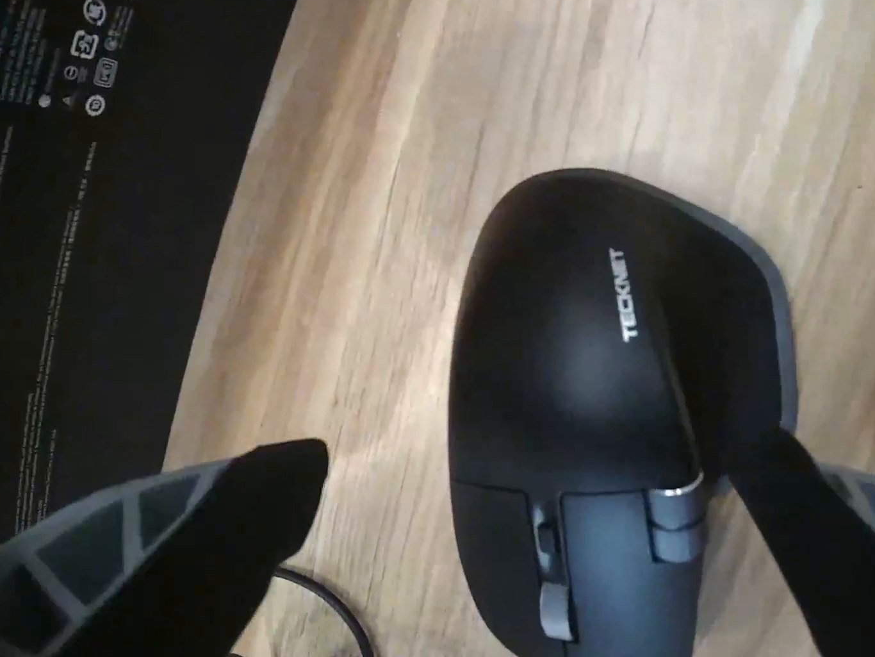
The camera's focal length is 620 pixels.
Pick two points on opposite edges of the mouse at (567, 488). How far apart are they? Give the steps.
Actual size: about 11.6 cm
Edge pixels: (501, 643), (689, 204)
Apparent size = sqrt((689 - 501)^2 + (643 - 204)^2) = 478 px
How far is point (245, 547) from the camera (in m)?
0.086
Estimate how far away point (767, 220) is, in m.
0.143
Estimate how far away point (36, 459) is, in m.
0.163
